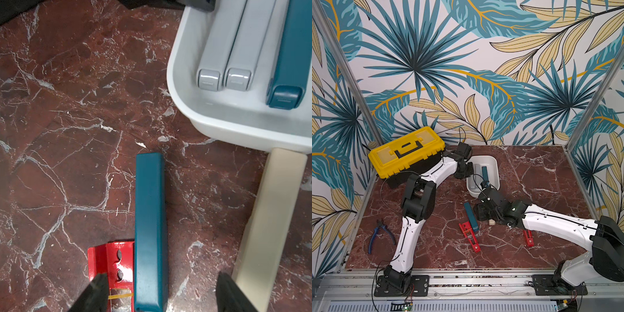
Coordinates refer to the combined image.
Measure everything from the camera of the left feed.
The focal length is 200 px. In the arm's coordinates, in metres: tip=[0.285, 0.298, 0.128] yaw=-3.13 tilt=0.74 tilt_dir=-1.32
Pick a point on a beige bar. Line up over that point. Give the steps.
Beige bar: at (270, 223)
Spot straight below the gripper: (185, 253)
Gap right in the image ≈ 0.074 m
Gap up in the image ≈ 0.028 m
Image right, in the arm's axes = (cos(yaw), sin(yaw)) = (cos(-3.13), sin(-3.13)) = (-1.000, -0.012)
Image up, in the arm's axes = (-sin(yaw), cos(yaw)) = (0.012, -1.000)
Move = gap right × image right + gap up × image up = 0.074 × (-1.000, -0.012) + 0.028 × (0.012, -1.000) = (-0.074, -0.029) m
Goal = tip + move = (0.285, 0.298) + (-0.074, -0.029) = (0.211, 0.269) m
Length of the move = √((-0.074)² + (-0.029)²) = 0.079 m
Already lined up (within 0.02 m)? 0.079 ≥ 0.02, so no
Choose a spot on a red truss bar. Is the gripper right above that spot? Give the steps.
Red truss bar: at (110, 259)
Spot straight below the gripper: (185, 253)
Gap right in the image ≈ -0.083 m
Gap up in the image ≈ -0.009 m
Image right, in the arm's axes = (cos(yaw), sin(yaw)) = (cos(-3.13), sin(-3.13)) = (-1.000, -0.012)
Image up, in the arm's axes = (-sin(yaw), cos(yaw)) = (0.012, -1.000)
Move = gap right × image right + gap up × image up = -0.083 × (-1.000, -0.012) + (-0.009) × (0.012, -1.000) = (0.083, 0.010) m
Goal = tip + move = (0.285, 0.298) + (0.083, 0.010) = (0.368, 0.308) m
Length of the move = √(0.083² + 0.010²) = 0.084 m
Lined up (within 0.02 m)? 0.084 ≥ 0.02, so no
